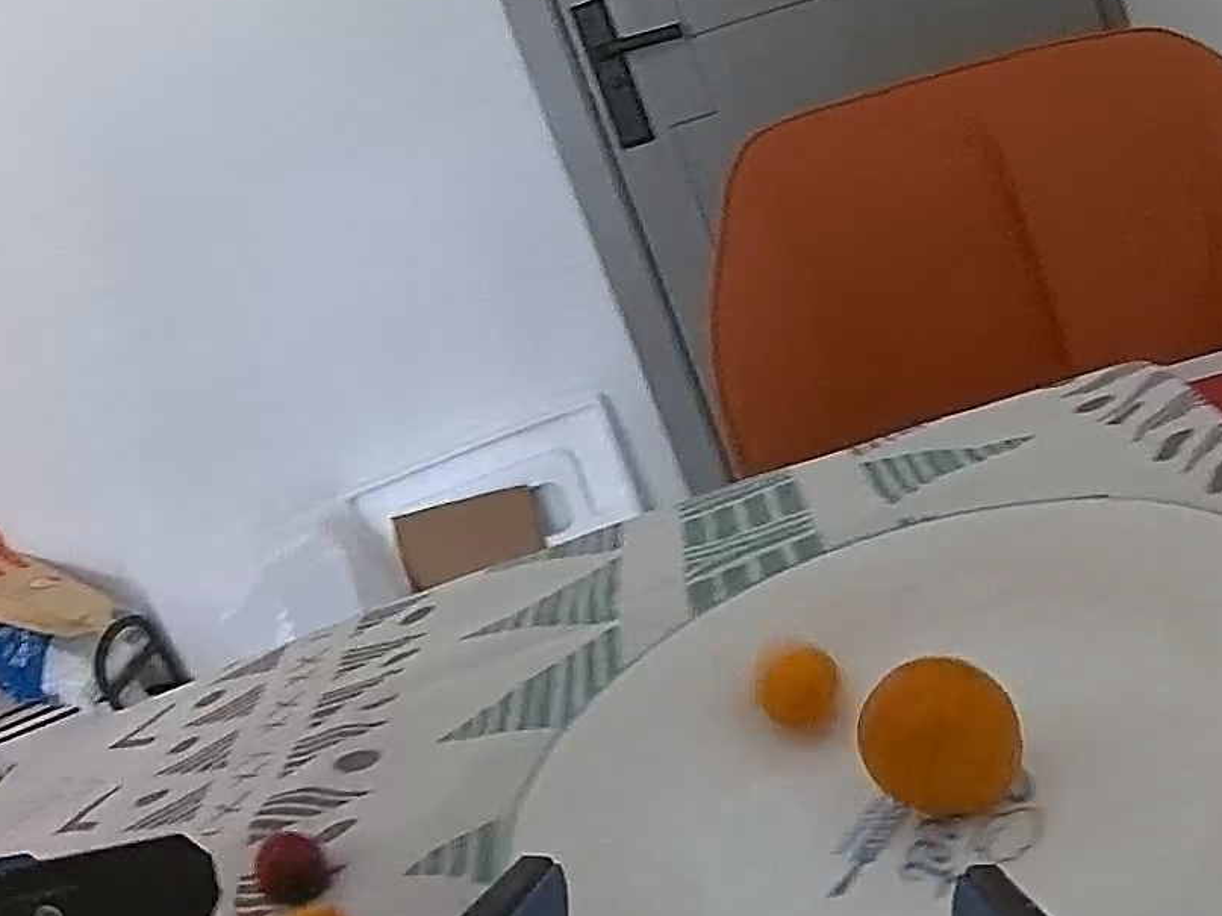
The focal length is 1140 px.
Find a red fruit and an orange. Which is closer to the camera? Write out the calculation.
Red fruit: pixel (286, 868), depth ≈ 33.0 cm
Orange: pixel (935, 732), depth ≈ 25.3 cm
Comparison: 25.3 < 33.0
Answer: orange
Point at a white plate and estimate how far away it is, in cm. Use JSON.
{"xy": [759, 915], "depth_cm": 25.6}
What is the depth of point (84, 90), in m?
1.45
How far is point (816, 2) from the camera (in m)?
1.47
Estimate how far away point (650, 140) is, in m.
1.55
